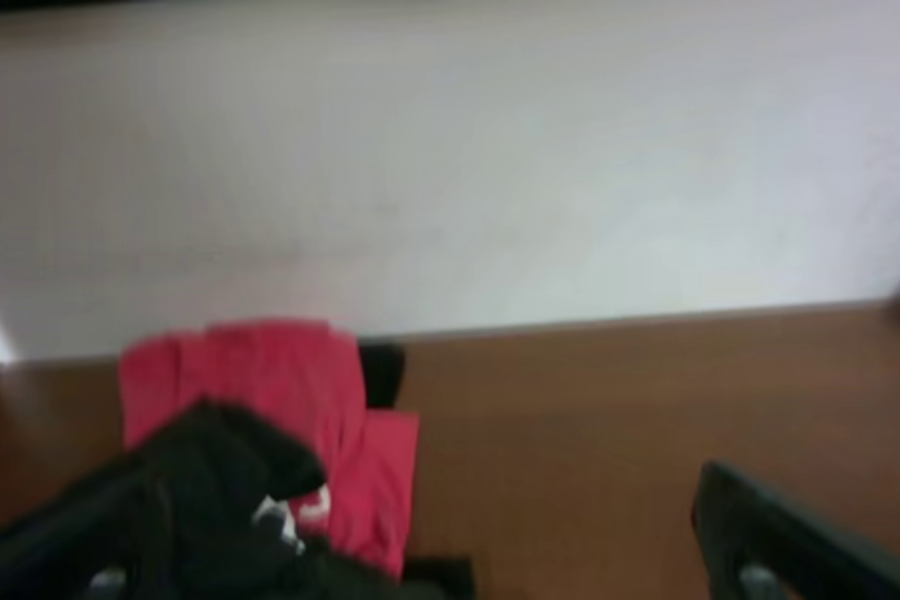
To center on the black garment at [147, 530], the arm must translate left.
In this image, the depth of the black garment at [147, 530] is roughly 9 centimeters.
